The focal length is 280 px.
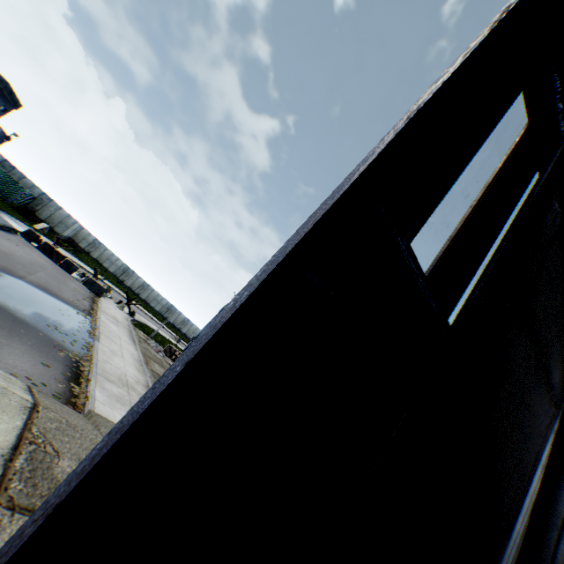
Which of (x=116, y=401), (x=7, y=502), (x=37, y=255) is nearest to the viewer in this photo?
(x=7, y=502)

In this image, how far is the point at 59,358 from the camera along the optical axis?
8.93 meters

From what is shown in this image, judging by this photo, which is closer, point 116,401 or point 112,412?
point 112,412

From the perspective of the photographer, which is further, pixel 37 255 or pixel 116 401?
pixel 37 255

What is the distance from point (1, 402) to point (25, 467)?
1.31m

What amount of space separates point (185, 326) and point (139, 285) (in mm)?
12465

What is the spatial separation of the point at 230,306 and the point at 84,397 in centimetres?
804

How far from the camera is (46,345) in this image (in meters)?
8.97

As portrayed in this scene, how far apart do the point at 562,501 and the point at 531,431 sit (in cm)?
463

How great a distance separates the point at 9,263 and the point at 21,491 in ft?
47.5

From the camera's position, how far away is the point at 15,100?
2111 cm

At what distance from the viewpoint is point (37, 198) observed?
3628 centimetres

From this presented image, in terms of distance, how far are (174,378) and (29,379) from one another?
7.17 m

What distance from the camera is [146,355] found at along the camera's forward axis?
1767 cm

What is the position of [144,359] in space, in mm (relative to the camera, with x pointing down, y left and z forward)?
(4469, 7993, 16344)

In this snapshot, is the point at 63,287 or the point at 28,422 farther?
the point at 63,287

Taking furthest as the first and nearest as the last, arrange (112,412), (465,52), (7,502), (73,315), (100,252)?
(100,252) > (73,315) > (112,412) > (465,52) > (7,502)

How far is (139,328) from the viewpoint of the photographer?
988 inches

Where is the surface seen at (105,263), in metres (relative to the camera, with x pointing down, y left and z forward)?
(-3.45, 32.19, 51.38)

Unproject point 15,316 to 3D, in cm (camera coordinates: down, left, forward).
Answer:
(112, 859, 909)

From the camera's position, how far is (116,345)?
47.1 feet

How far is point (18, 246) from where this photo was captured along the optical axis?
1792cm

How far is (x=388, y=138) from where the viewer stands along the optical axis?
10.6 feet
